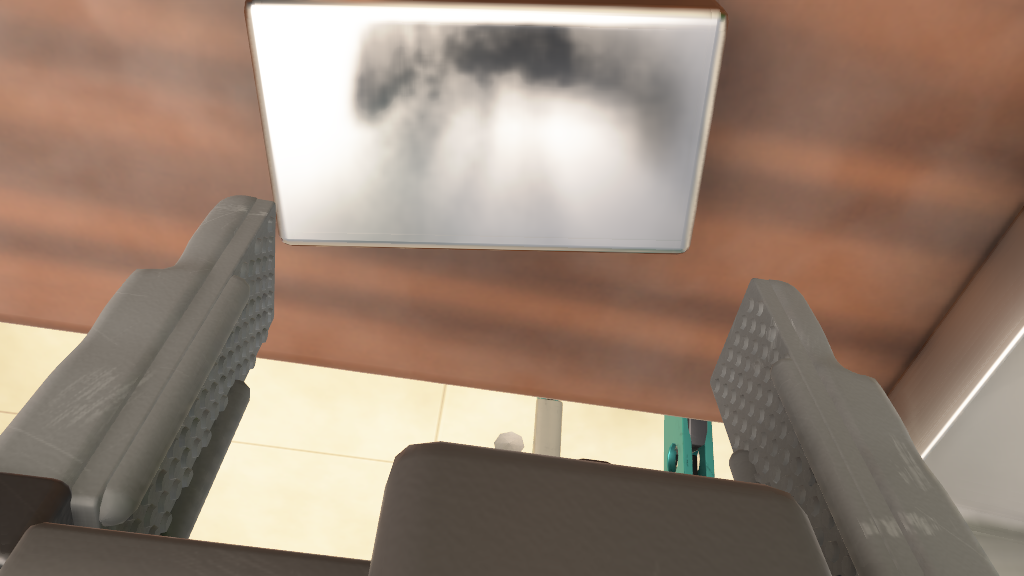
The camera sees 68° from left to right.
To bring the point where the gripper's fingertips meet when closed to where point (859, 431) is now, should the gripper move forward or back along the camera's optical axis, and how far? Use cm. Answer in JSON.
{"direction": "back", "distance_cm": 4.1}

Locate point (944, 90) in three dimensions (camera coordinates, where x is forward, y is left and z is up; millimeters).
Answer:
(231, -131, 60)

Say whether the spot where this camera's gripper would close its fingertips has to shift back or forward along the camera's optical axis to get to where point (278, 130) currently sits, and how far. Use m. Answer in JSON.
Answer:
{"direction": "forward", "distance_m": 0.043}

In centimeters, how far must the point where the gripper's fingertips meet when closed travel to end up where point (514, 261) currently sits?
10.6

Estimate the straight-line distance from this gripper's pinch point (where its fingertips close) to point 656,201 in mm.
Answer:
73

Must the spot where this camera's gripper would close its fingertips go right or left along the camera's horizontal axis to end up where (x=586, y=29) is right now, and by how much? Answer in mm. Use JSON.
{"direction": "right", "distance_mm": 19}

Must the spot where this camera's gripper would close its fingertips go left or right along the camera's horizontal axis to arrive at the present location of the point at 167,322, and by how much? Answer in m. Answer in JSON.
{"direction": "left", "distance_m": 0.048}

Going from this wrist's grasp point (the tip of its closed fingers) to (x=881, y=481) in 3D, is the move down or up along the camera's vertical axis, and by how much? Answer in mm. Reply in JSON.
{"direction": "down", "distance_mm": 25}

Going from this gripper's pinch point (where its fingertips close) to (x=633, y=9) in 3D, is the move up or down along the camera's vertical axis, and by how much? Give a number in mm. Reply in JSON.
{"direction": "up", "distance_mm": 70}

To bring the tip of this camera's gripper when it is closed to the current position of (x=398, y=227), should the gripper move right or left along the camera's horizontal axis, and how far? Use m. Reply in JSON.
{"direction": "left", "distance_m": 0.031}

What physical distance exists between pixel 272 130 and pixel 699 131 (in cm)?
11.2

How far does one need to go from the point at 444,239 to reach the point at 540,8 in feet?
0.225

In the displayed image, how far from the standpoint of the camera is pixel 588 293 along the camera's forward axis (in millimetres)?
271

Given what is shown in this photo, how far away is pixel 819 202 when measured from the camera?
25.1 cm

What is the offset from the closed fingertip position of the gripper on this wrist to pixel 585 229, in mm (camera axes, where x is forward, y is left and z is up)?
(59, -22, 18)

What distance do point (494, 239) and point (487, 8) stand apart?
6.3cm

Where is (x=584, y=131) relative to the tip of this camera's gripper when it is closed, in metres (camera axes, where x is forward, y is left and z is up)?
(0.044, -0.020, 0.043)

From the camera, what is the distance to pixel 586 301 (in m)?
0.272

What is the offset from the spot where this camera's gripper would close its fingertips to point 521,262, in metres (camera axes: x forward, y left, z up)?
(0.105, -0.004, 0.011)

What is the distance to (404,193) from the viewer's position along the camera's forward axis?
211mm
